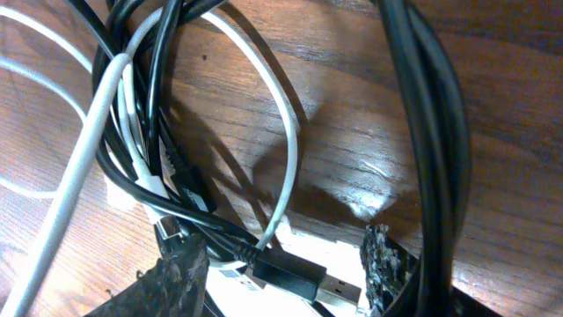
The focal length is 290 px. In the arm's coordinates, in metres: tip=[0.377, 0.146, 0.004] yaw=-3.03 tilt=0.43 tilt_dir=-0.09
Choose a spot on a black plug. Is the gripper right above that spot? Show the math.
Black plug: pixel (290, 275)
Where the gripper would land: (285, 250)
Error right in the image ≈ 0.003 m
Error up in the image ≈ -0.005 m
Image right, in the arm's axes = (cos(yaw), sin(yaw)) = (cos(-3.03), sin(-3.03)) = (-0.994, -0.111)
Image up, in the arm's axes = (-sin(yaw), cos(yaw)) = (0.111, -0.994)
Move = error right × image right + error up × image up = 0.003 × (-0.994, -0.111) + (-0.005) × (0.111, -0.994) = (-0.004, 0.005) m
New position = tip + move = (0.377, 0.146) + (-0.004, 0.005) = (0.373, 0.151) m
Length of the move = √((-0.004)² + 0.005²) = 0.006 m
Lined up (within 0.02 m)? 0.006 < 0.02, so yes
